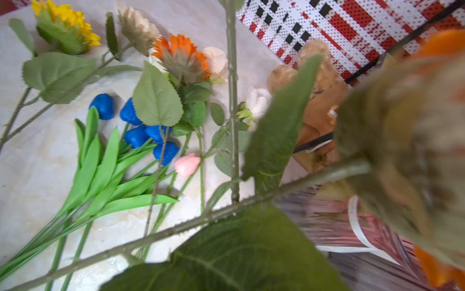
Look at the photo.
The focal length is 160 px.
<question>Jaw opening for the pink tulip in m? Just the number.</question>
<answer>0.034</answer>
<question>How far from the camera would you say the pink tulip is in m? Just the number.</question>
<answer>0.279</answer>
